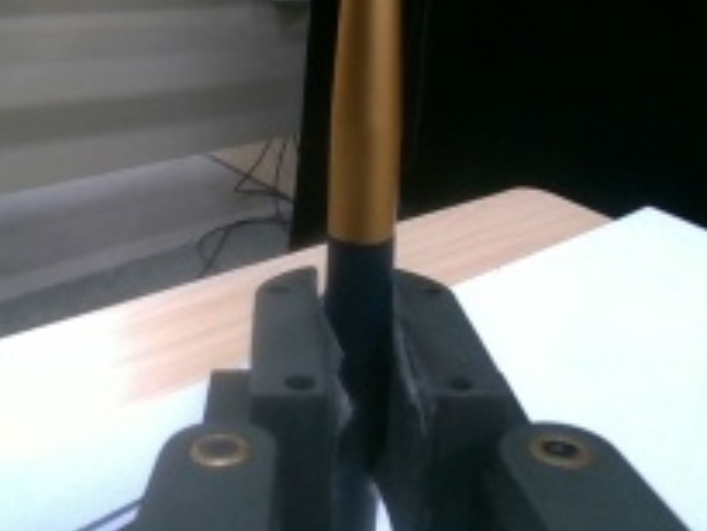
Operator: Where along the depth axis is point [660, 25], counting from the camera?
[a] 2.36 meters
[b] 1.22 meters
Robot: b
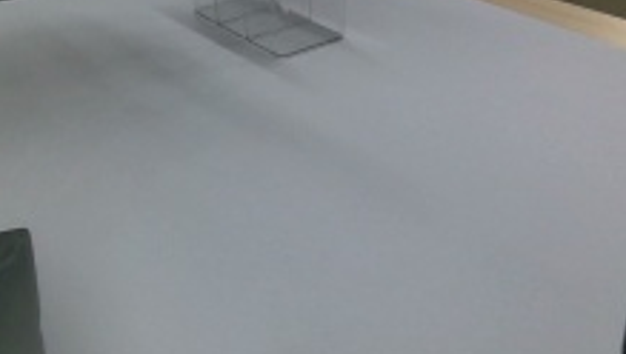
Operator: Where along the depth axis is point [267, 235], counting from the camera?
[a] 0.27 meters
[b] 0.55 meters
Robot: a
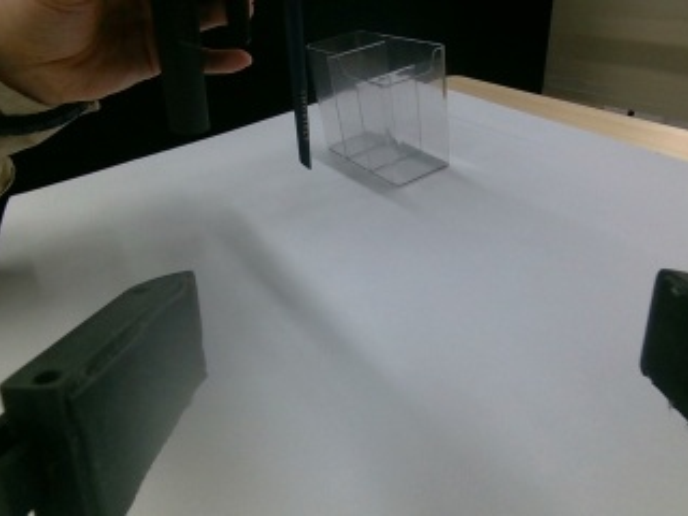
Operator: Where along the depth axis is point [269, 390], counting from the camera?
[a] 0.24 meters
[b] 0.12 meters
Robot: a
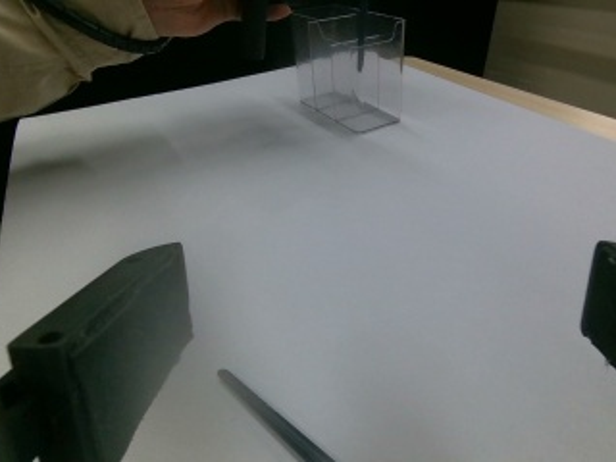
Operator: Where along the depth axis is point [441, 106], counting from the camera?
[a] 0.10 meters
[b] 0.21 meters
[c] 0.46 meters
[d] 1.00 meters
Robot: c
